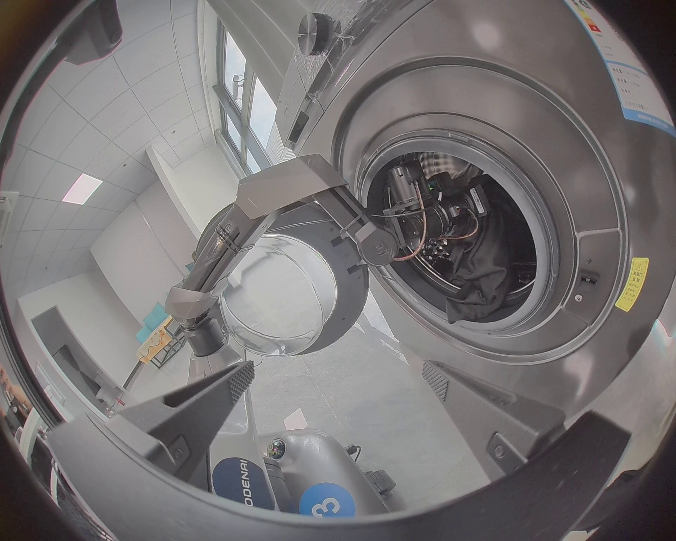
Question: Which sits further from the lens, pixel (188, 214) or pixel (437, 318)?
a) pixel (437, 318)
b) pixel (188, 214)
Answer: b

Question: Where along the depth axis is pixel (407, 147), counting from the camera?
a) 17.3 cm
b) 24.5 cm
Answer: a

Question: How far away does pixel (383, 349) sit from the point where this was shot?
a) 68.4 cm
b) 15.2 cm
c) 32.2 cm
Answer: a

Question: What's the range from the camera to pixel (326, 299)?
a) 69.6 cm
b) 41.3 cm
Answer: b

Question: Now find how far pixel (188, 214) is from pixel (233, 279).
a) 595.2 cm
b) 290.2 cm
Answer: b

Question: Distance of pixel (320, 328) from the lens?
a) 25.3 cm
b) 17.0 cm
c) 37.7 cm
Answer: c

